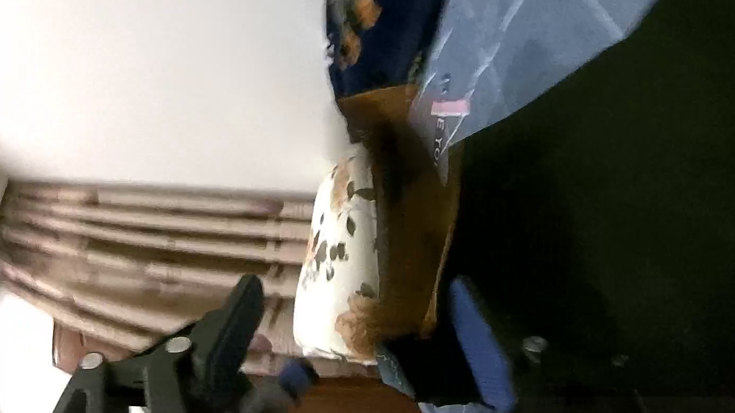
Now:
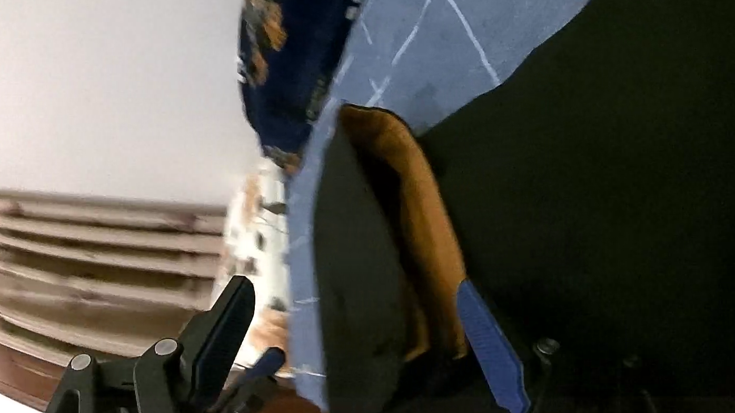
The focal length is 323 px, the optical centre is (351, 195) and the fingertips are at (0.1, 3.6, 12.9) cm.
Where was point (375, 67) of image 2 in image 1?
[481, 36]
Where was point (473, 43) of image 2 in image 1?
[590, 1]
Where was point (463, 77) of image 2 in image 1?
[584, 33]
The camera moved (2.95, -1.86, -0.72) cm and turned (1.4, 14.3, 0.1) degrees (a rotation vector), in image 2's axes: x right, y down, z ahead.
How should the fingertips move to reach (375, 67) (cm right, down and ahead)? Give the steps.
In image 1: (481, 36)
Lens distortion: too large to triangulate
Depth by eye ≈ 28.0 cm
Right of the camera ≈ 2.2 cm
Down from the camera ≈ -11.8 cm
From the fingertips = (right, down, depth) − fingertips = (2.2, -11.8, 28.0) − (0.1, 3.6, 12.9) = (2.1, -15.4, 15.1) cm
Between the fingers? no
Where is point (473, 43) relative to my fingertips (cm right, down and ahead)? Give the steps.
In image 1: (590, 1)
Lens distortion: too large to triangulate
Depth by eye ≈ 14.5 cm
Right of the camera ≈ 6.3 cm
Down from the camera ≈ -7.9 cm
From the fingertips = (right, down, depth) − fingertips = (6.3, -7.9, 14.5) − (0.1, 3.6, 12.9) = (6.2, -11.5, 1.6) cm
Between the fingers? no
